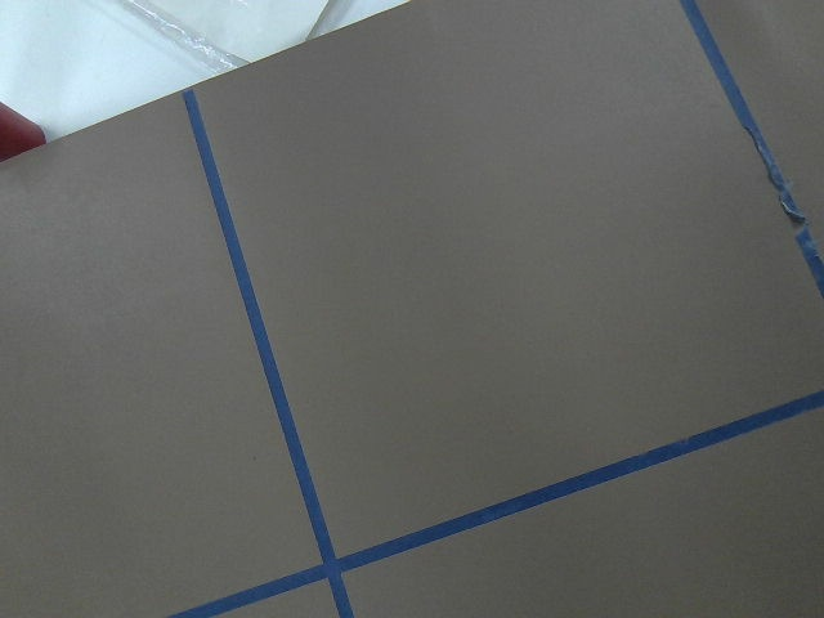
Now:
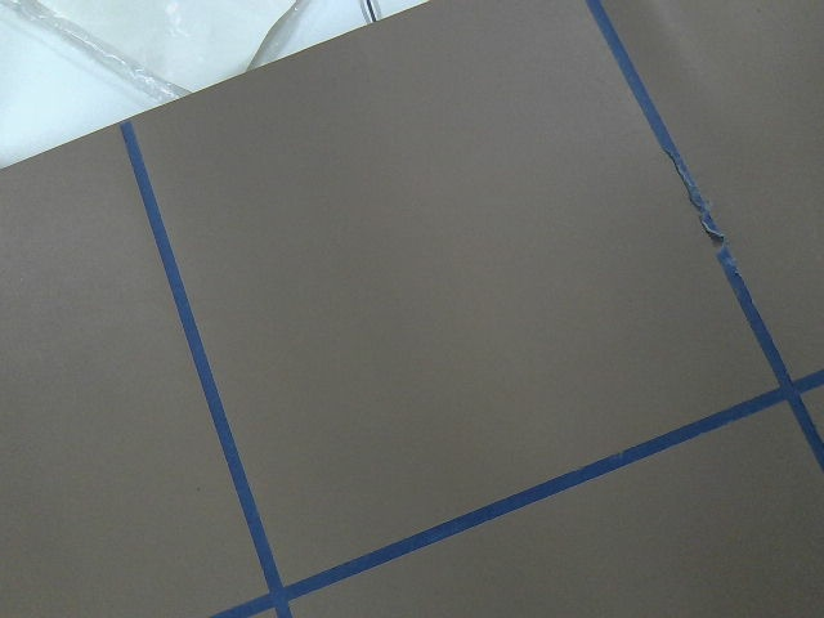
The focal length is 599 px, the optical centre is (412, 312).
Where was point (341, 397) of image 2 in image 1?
[399, 372]
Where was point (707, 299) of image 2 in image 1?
[784, 283]
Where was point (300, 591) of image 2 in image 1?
[353, 563]
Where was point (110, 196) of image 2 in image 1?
[171, 164]
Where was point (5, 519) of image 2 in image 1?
[67, 480]
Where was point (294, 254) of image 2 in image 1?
[353, 226]
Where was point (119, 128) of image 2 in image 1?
[181, 96]
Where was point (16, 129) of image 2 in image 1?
[77, 98]
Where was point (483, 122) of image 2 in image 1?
[551, 94]
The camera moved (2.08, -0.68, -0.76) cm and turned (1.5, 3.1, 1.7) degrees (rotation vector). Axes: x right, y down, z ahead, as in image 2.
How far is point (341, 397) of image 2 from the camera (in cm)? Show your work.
Same point in image 1: (399, 372)
Lens distortion: small
Corrected for the turn = (399, 372) rotated by (-1.5, -3.1, -1.7) degrees = (368, 389)
Disparity in x = 368 - 341 = 27 px
Pixels from centre = 368 - 412 = -44 px
Depth = (focal length · move right - pixels from centre · move ahead) / disparity = (599 · 2.08 - (-44) · (-0.76)) / 27 = (1245.92 - 33.44) / 27 = 1212.48 / 27 = 44.9 cm
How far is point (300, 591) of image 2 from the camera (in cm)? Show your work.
Same point in image 1: (353, 563)
Lens distortion: small
Corrected for the turn = (353, 563) rotated by (-1.5, -3.1, -1.7) degrees = (327, 586)
Disparity in x = 327 - 300 = 27 px
Pixels from centre = 327 - 412 = -85 px
Depth = (focal length · move right - pixels from centre · move ahead) / disparity = (599 · 2.08 - (-85) · (-0.76)) / 27 = (1245.92 - 64.6) / 27 = 1181.32 / 27 = 43.8 cm
